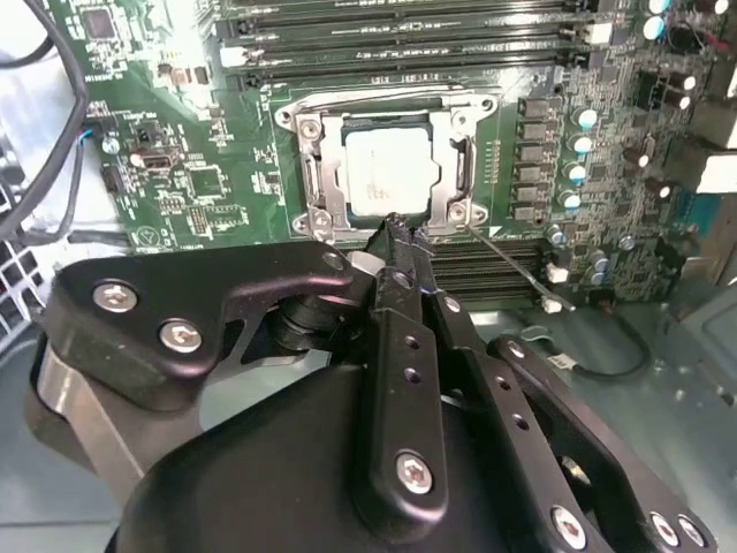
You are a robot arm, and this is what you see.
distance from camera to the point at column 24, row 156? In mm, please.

Its depth is about 239 millimeters.

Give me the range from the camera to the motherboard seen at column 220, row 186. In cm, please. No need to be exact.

That's 23 centimeters.

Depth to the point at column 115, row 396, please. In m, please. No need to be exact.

0.07 meters from the camera.

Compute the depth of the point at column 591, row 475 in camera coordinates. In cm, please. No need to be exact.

9 centimeters from the camera.

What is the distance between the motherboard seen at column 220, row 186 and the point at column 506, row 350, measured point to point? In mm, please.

Close to 173 millimeters.

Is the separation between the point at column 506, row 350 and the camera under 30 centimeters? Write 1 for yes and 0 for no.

1

